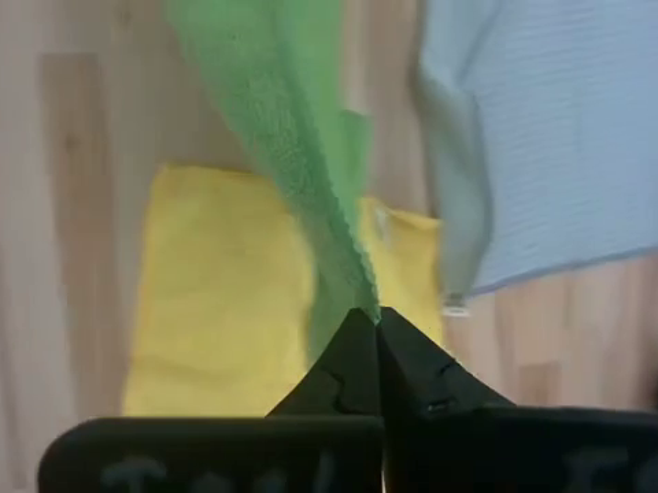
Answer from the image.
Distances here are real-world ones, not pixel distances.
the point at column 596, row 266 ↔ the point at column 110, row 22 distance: 433 mm
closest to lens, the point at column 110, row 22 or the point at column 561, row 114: The point at column 110, row 22
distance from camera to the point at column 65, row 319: 301 mm
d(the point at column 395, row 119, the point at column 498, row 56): 102 mm
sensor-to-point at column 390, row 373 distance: 78 mm
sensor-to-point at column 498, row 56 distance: 358 mm
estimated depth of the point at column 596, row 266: 398 mm
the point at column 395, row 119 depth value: 343 mm
